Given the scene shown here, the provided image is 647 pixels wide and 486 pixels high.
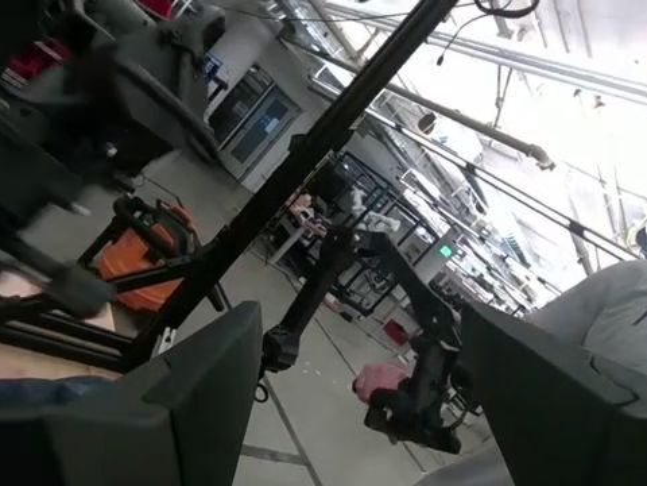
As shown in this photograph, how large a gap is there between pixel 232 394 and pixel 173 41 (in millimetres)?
245

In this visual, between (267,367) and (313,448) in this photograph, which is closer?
(267,367)

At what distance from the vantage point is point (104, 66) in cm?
23.5

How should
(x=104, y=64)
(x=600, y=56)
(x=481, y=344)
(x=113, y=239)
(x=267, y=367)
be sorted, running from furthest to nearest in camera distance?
(x=600, y=56) → (x=113, y=239) → (x=267, y=367) → (x=104, y=64) → (x=481, y=344)

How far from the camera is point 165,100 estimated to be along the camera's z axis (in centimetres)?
25.0

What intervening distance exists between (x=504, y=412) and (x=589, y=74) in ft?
11.18

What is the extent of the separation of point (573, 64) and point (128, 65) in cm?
339.1

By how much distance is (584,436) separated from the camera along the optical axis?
2.49 inches

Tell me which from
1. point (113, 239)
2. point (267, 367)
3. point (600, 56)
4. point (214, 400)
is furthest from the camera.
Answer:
point (600, 56)

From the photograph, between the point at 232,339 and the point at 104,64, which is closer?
the point at 232,339

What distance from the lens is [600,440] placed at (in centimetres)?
6.0

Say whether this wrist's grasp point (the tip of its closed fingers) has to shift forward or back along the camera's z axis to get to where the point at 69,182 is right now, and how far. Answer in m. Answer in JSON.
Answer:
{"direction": "forward", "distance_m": 0.123}

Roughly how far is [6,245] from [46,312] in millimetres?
413

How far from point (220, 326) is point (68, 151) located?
22.9 centimetres

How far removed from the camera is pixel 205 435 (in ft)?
0.23

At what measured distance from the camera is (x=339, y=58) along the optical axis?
509.3cm

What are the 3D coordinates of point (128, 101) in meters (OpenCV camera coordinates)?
(-0.105, -0.076, 0.236)

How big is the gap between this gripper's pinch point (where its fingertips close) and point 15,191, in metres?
0.22

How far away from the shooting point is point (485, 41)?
3.41 metres

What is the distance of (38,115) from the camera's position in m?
0.26

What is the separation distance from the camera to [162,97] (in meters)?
0.25

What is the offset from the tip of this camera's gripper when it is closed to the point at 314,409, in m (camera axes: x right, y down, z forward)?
(-0.078, 1.240, 3.176)

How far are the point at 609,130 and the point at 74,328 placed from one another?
379.4cm

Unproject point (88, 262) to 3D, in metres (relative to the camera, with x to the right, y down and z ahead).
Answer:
(-1.325, 0.110, 2.448)

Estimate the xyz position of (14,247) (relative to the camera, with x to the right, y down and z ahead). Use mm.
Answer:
(-178, 3, 250)

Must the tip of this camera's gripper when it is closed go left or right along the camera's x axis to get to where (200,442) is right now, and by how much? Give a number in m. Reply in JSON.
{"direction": "left", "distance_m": 0.030}

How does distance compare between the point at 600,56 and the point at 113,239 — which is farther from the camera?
the point at 600,56
